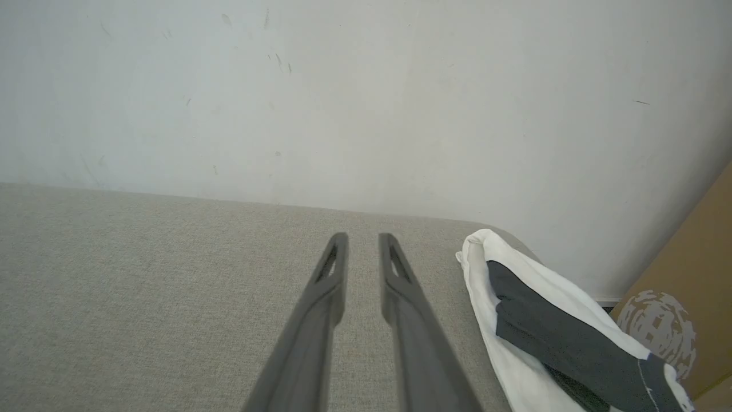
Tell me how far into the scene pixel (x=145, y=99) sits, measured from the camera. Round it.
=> It's roughly 0.48 metres from the lens.
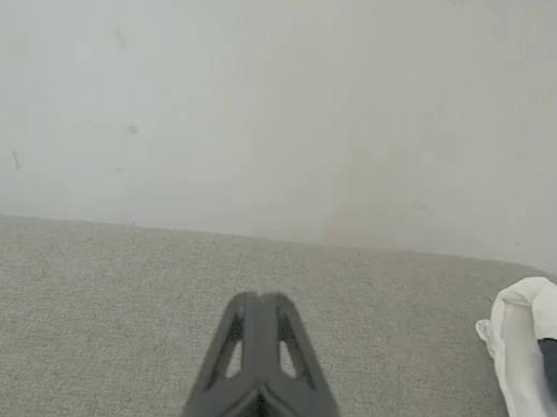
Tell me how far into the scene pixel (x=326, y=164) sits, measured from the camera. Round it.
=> It's roughly 0.56 metres from the lens.
